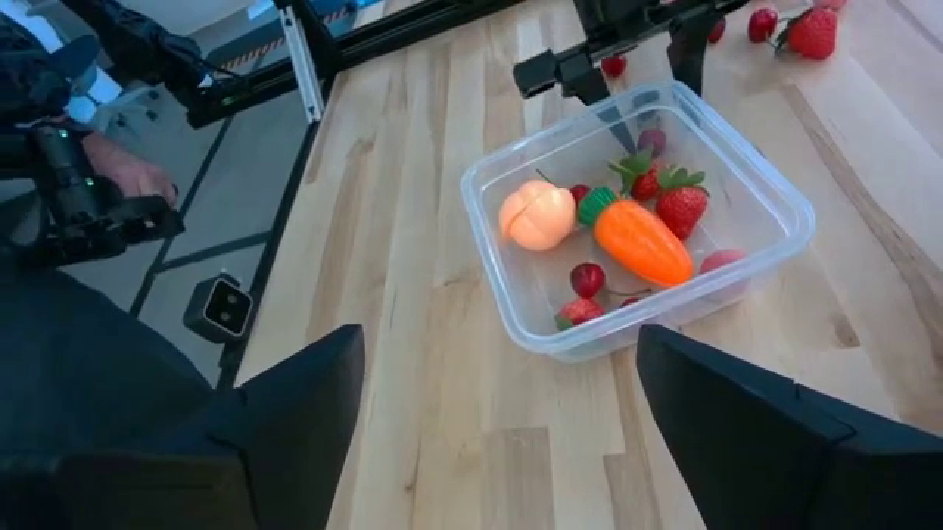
> Please report the distance between the lens and the strawberry at <682, 200>.
31.6 cm.
> Tell me the sideways offset of the strawberry at <682, 200> relative to the end effector.
Right: 13.0 cm.
> If the hand keeps moving straight where it points, how far until the fingertips are level with the carrot at <634, 234>?
19.6 cm.
